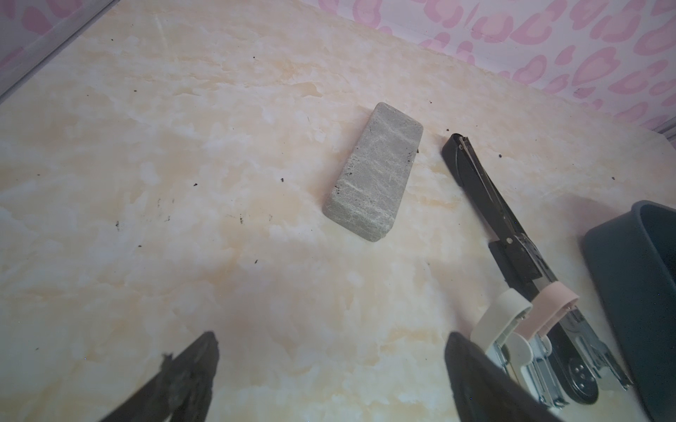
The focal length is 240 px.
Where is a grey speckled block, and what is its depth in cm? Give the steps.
Location: (373, 171)
Endpoints: (349, 157), (405, 187)
Apparent size = sqrt((405 - 349)^2 + (187 - 157)^2) = 64 px
Physical size: about 6.4 cm
Depth = focal length * physical size / apparent size = 240 * 6.4 / 64 = 24.0 cm
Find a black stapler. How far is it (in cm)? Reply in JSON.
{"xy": [494, 204], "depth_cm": 27.4}
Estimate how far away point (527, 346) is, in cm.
20.6
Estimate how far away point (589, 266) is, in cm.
30.2
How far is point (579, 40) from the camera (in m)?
0.465
